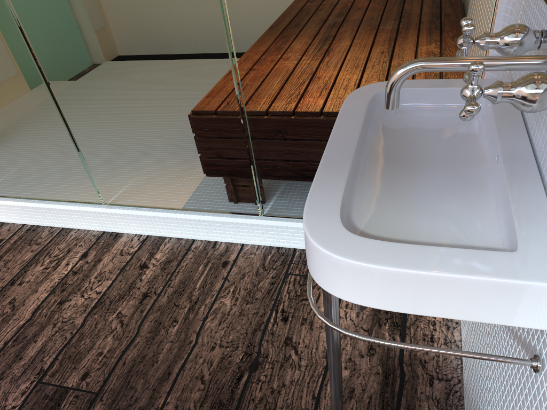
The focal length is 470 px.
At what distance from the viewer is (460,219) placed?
2.42 ft

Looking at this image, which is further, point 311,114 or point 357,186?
point 311,114

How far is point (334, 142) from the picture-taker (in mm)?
855

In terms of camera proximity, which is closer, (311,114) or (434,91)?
(434,91)

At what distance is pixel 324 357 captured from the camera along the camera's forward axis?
1.43 meters

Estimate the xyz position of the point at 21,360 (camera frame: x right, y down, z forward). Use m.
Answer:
(-0.82, 0.45, 1.54)

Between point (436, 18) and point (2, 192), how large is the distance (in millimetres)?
1878

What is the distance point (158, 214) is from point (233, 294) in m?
0.49

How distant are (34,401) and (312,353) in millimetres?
847

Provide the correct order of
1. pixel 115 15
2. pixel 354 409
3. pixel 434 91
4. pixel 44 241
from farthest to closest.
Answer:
pixel 44 241 > pixel 115 15 > pixel 354 409 > pixel 434 91

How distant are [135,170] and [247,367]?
855 millimetres

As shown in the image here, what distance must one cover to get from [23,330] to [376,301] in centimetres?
145

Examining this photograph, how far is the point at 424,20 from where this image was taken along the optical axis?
1.19 meters

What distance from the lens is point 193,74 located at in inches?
57.2

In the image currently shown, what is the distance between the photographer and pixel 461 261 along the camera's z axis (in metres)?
0.58

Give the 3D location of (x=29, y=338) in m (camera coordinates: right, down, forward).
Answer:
(-0.83, 0.39, 1.61)

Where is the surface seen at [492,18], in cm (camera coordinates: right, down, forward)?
(53, -50, 115)

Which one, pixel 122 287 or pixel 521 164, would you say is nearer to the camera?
pixel 521 164

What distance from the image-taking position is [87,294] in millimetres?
1751

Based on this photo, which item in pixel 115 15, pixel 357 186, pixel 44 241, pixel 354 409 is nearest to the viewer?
pixel 357 186

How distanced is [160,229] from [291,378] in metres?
0.88

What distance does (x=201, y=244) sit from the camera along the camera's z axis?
1.91 metres

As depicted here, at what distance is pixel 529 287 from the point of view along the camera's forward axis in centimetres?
54
